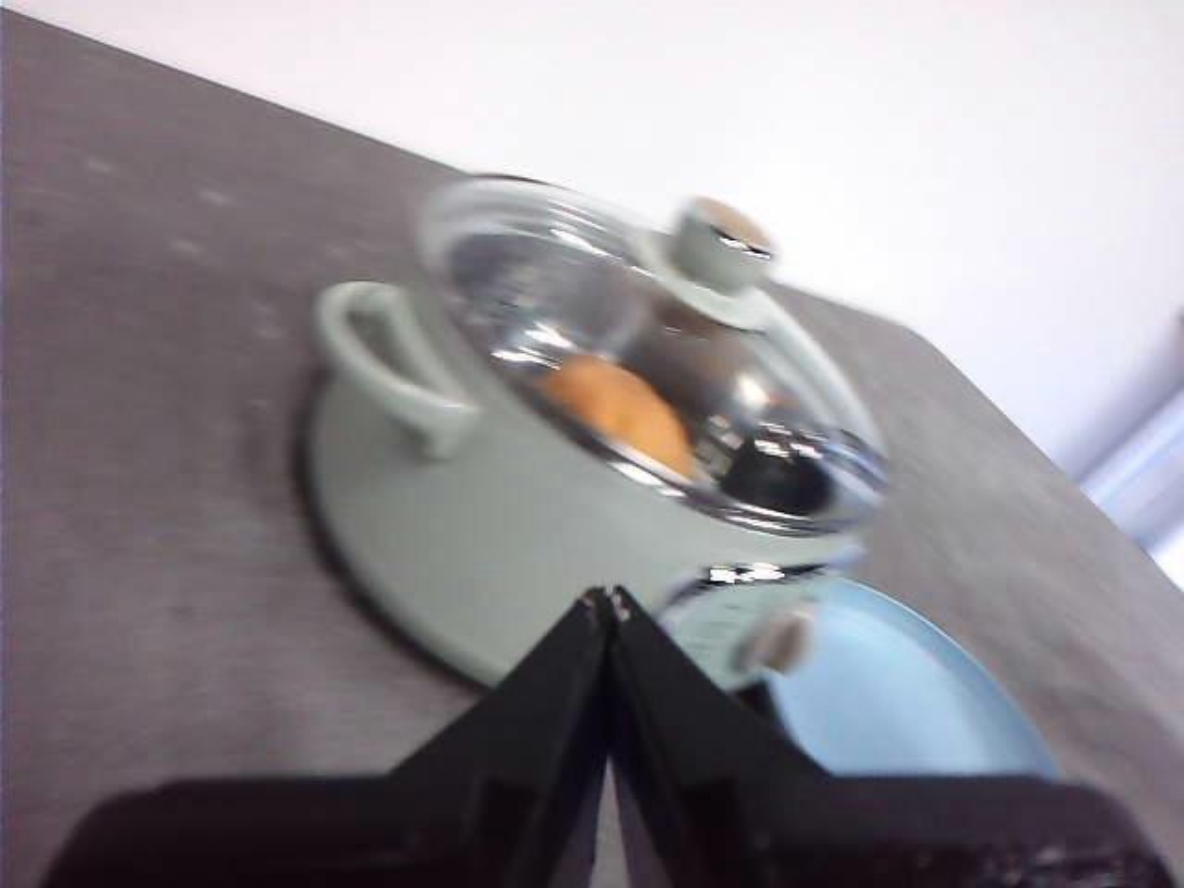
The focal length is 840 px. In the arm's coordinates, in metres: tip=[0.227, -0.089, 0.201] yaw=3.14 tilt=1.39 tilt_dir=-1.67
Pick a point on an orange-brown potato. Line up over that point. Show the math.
Orange-brown potato: pixel (620, 409)
Going straight down, the gripper lands: below the picture
Gap right in the picture ≈ 0.049 m
Gap up in the picture ≈ 0.225 m
Picture right, in the arm's axes = (cos(yaw), sin(yaw)) = (cos(3.14), sin(3.14)) = (-1.000, 0.002)
Picture up, in the arm's axes = (-sin(yaw), cos(yaw)) = (-0.002, -1.000)
Move = gap right × picture right + gap up × picture up = 0.049 × (-1.000, 0.002) + 0.225 × (-0.002, -1.000) = (-0.049, -0.225) m
New position = tip + move = (0.227, -0.089) + (-0.049, -0.225) = (0.178, -0.314) m
Distance to move = √((-0.049)² + (-0.225)²) = 0.230 m
Lined up before the move (within 0.02 m)? 0.230 ≥ 0.02, so no
